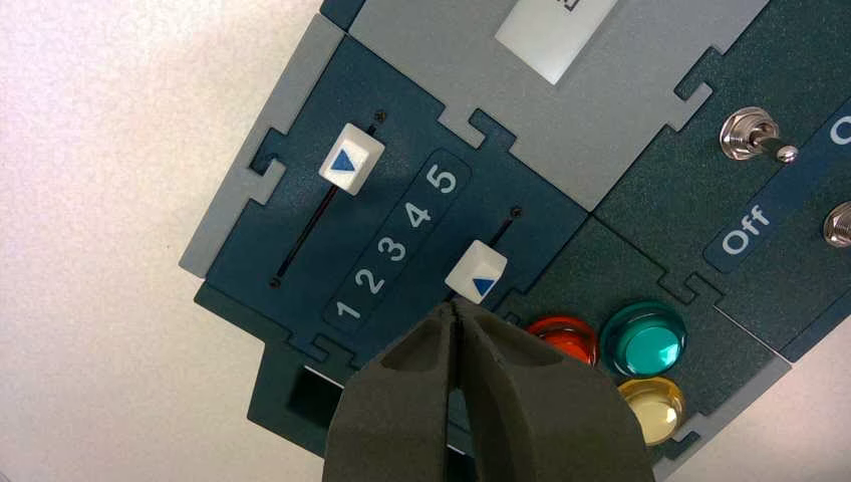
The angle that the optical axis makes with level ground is 71 deg.
